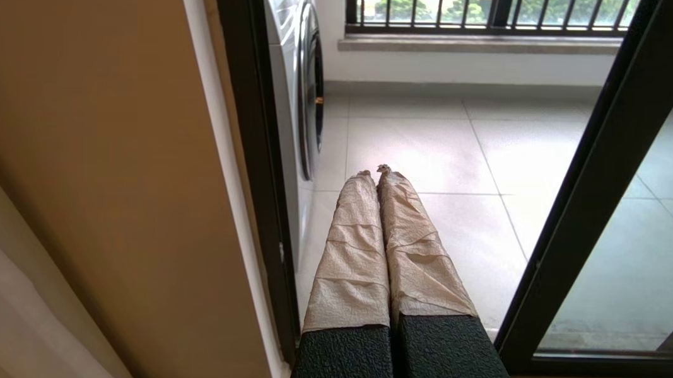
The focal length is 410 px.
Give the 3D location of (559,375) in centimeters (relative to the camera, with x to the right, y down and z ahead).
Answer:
(56.6, 47.6, 101.3)

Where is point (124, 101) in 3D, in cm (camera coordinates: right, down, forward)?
(-24.5, -10.1, 48.0)

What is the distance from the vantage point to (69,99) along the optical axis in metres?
0.484

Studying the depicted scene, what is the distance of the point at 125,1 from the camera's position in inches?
16.15

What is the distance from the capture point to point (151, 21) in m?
0.421

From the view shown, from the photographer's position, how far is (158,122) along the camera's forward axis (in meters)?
0.496

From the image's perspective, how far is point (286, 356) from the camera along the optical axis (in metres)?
1.008

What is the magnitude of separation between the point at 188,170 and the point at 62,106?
15.8 cm

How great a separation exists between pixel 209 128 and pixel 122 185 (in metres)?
0.171

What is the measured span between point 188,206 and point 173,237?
0.079 metres

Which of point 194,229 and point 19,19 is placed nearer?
point 19,19

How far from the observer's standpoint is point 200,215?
0.591m

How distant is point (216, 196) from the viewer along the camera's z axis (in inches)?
22.27

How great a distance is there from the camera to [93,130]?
509 mm

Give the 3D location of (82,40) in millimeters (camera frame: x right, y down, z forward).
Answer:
(-267, -156, 438)

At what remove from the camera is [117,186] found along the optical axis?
564 millimetres

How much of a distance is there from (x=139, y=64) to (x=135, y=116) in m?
0.068

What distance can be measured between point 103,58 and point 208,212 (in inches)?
9.14

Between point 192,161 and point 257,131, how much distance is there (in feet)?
0.346
